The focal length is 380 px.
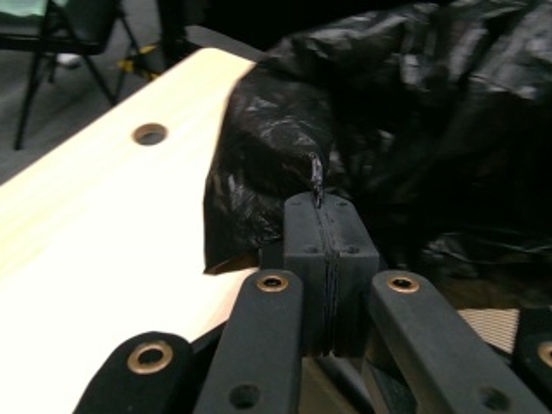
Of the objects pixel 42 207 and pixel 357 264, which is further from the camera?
pixel 42 207

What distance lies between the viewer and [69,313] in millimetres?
379

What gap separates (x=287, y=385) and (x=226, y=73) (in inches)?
26.28

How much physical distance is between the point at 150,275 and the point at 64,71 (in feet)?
5.678

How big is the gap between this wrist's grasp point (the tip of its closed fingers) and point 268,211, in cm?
2.7

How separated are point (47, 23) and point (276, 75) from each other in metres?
1.209

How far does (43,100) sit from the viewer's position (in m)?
1.608

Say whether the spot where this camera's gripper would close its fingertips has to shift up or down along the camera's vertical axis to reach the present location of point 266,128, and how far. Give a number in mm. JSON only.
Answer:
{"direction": "up", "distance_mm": 38}

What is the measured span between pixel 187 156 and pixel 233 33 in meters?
1.391

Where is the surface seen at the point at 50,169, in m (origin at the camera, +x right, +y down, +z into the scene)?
(-0.297, -0.049, 0.499)

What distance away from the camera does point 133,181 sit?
493mm

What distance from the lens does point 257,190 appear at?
14.2 centimetres

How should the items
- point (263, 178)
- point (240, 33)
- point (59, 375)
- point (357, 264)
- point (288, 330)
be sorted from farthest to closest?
1. point (240, 33)
2. point (59, 375)
3. point (263, 178)
4. point (357, 264)
5. point (288, 330)

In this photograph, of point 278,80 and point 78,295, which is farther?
point 78,295

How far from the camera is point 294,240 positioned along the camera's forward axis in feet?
0.291

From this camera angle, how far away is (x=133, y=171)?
0.505 metres

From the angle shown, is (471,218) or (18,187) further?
(18,187)

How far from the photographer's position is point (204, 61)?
679mm

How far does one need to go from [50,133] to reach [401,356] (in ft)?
5.631

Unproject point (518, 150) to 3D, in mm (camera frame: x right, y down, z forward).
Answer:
(98, -23, 149)

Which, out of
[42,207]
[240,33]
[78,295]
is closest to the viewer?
[78,295]

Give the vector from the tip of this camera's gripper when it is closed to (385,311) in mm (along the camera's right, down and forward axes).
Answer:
(8, 11, -46)

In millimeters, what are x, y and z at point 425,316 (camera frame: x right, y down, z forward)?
(26, 19, 63)

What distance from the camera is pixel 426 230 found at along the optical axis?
6.54 inches

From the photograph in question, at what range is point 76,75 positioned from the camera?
1.733 metres

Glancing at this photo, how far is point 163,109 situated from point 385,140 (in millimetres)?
494

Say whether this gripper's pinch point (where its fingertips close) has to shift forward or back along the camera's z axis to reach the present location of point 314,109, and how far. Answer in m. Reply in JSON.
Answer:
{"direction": "forward", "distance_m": 0.044}
